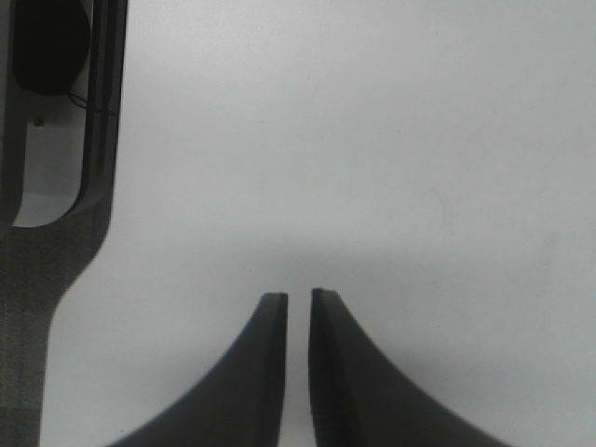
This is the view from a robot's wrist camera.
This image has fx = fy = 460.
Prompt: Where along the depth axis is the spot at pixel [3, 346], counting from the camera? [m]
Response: Its depth is about 1.000 m.

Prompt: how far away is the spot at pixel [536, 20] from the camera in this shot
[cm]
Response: 21.9 cm, roughly.

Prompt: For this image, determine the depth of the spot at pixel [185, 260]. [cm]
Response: Somewhere near 22.0 cm.

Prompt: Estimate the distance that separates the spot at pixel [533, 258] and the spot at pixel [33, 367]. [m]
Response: Roughly 1.087 m.

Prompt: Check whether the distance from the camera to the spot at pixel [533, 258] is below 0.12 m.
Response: no

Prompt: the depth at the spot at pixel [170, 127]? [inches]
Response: Approximately 8.2 in.

